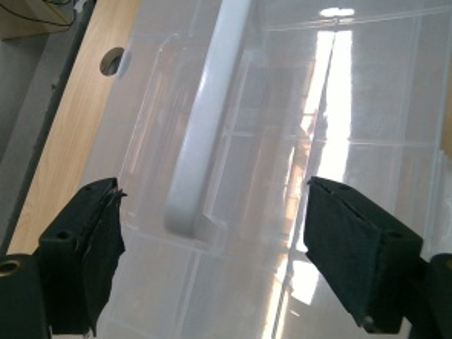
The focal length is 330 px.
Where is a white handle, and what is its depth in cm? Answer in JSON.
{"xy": [192, 206], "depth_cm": 11.8}
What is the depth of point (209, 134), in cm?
12.3
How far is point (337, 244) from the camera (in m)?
0.087
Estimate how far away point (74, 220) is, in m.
0.078
